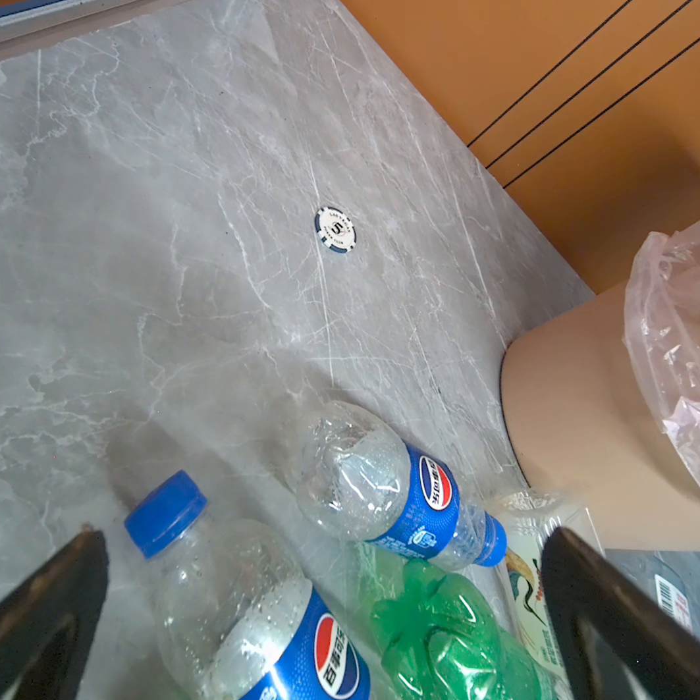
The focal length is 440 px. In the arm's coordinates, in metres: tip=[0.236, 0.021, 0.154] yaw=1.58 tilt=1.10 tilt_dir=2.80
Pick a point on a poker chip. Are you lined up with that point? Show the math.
Poker chip: at (336, 230)
Going straight down, the gripper lands at: (139, 571)
Offset right in the image ≈ 0.109 m
Offset up in the image ≈ 0.227 m
Image right, in the arm's axes = (cos(yaw), sin(yaw)) = (cos(1.58), sin(1.58)) = (-0.009, 1.000)
Image up, in the arm's axes = (-sin(yaw), cos(yaw)) = (-1.000, -0.009)
Move = offset right · image right + offset up · image up = 0.109 · (-0.009, 1.000) + 0.227 · (-1.000, -0.009) = (-0.228, 0.107) m
Goal = tip + move = (0.236, 0.021) + (-0.228, 0.107) = (0.008, 0.128) m
Distance to move = √((-0.228)² + 0.107²) = 0.252 m
Lined up (within 0.02 m)? 0.252 ≥ 0.02, so no
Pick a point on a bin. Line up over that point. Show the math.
Bin: at (599, 407)
Going straight down, the gripper lands at: (139, 571)
Offset right in the image ≈ 0.282 m
Offset up in the image ≈ 0.094 m
Image right, in the arm's axes = (cos(yaw), sin(yaw)) = (cos(1.58), sin(1.58)) = (-0.009, 1.000)
Image up, in the arm's axes = (-sin(yaw), cos(yaw)) = (-1.000, -0.009)
Move = offset right · image right + offset up · image up = 0.282 · (-0.009, 1.000) + 0.094 · (-1.000, -0.009) = (-0.097, 0.281) m
Goal = tip + move = (0.236, 0.021) + (-0.097, 0.281) = (0.139, 0.302) m
Distance to move = √((-0.097)² + 0.281²) = 0.297 m
Lined up before moving (within 0.02 m)? 0.297 ≥ 0.02, so no
